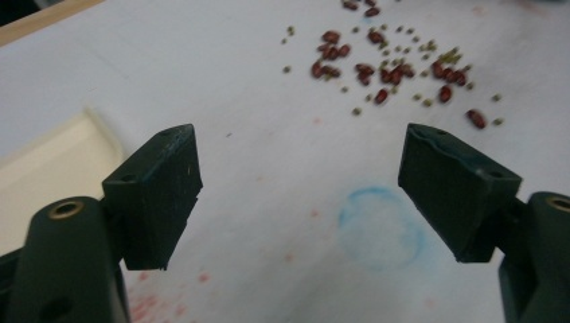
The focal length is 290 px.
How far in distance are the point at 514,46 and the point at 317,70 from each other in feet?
0.55

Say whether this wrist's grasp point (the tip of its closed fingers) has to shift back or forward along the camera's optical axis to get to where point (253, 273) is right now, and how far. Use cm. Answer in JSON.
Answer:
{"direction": "forward", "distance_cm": 4.4}

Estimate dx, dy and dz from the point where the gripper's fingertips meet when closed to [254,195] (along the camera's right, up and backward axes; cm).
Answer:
(-2.3, -2.5, -7.1)

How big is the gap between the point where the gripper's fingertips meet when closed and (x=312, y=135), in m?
0.10

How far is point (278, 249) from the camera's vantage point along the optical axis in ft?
0.52

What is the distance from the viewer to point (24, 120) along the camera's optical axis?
231mm

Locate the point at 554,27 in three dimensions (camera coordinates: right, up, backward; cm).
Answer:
(23.7, 11.8, -25.6)

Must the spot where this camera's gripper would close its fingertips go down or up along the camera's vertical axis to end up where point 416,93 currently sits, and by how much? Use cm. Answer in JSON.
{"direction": "up", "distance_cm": 4.7}

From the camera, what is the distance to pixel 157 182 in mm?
80

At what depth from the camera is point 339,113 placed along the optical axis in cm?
21.3

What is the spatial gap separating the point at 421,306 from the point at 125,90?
0.852 feet

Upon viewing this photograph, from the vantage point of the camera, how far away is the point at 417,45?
253 mm

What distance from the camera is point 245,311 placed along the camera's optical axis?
0.466ft

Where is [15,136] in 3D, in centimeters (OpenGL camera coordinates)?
(-20.6, 1.9, -22.1)

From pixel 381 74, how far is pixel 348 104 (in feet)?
0.14

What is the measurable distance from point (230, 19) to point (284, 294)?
26.8 centimetres

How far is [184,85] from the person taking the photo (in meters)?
0.24

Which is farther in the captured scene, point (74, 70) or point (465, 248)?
point (74, 70)

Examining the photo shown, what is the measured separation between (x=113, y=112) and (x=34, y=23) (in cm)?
24.6

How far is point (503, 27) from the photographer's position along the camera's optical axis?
0.26 metres

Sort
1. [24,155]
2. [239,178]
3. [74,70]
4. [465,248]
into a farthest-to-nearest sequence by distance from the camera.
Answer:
1. [74,70]
2. [24,155]
3. [239,178]
4. [465,248]

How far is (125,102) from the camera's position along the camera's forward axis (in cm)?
23.5

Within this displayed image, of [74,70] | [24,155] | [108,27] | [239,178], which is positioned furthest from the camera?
[108,27]

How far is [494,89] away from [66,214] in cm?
26.4

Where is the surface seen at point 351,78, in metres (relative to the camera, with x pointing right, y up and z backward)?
(0.053, 0.067, -0.234)

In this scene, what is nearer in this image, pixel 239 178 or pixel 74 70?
pixel 239 178
